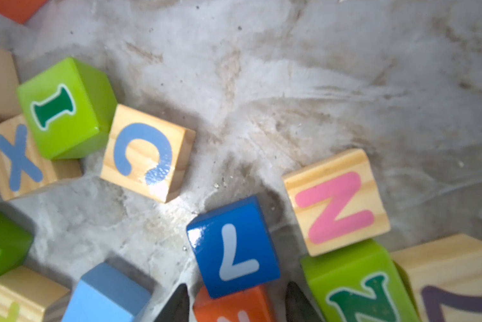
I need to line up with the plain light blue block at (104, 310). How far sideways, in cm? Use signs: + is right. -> -5.7
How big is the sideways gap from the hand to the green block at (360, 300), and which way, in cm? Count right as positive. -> 4.3
